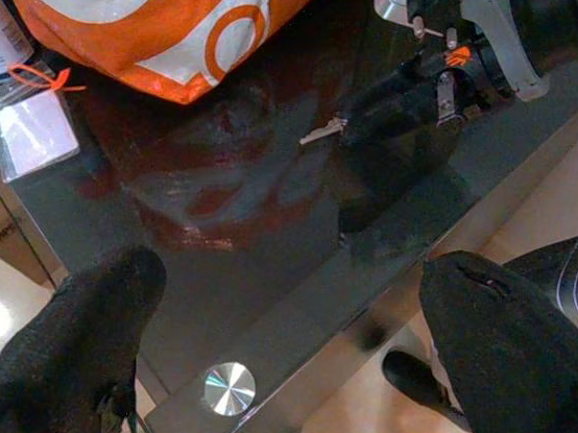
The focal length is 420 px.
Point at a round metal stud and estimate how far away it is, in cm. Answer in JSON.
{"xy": [229, 388], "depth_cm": 21.6}
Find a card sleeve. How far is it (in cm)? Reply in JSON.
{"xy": [33, 137], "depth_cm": 31.4}
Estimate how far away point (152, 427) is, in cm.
21.1
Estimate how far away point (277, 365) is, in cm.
22.1
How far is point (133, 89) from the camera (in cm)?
33.3
